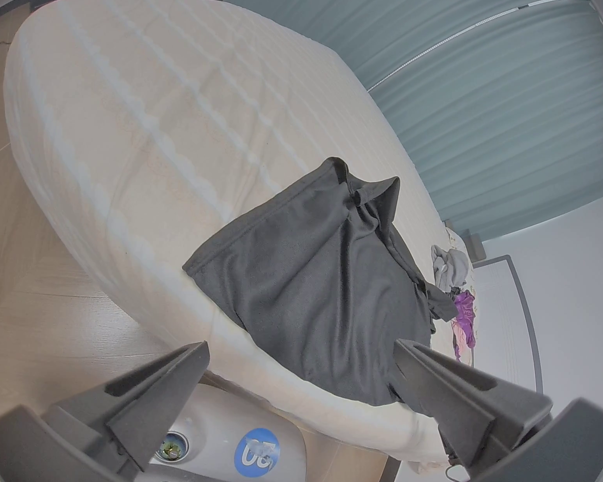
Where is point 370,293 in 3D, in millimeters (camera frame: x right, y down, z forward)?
(104, 79, 288)

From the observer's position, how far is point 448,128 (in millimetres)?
1184

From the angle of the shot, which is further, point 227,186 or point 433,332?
point 433,332

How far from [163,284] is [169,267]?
0.013m

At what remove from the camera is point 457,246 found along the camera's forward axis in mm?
1235

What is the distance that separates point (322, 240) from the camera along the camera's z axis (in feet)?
0.760

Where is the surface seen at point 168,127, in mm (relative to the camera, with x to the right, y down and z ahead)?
(-125, -108, 154)

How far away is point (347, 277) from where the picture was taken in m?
0.248

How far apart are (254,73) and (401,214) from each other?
1.616ft

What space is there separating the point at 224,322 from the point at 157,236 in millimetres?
86

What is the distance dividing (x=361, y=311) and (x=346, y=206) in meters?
0.150

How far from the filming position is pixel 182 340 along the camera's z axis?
15.0cm

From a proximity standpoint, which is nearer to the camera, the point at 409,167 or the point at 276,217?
the point at 276,217

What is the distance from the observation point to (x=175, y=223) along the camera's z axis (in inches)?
5.65

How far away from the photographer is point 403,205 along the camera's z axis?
602 mm

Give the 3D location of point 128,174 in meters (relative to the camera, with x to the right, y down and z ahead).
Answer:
(-0.136, -0.054, 0.125)

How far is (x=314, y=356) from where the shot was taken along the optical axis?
7.19 inches

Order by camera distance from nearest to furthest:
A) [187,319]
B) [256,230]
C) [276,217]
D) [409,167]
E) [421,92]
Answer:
1. [187,319]
2. [256,230]
3. [276,217]
4. [409,167]
5. [421,92]

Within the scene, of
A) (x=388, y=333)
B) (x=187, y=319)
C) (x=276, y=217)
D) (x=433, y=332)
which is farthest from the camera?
(x=433, y=332)

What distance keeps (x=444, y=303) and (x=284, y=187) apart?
0.511 meters

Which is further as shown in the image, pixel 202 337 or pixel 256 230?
pixel 256 230

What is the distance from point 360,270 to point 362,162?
0.293m

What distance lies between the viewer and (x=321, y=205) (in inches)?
9.89
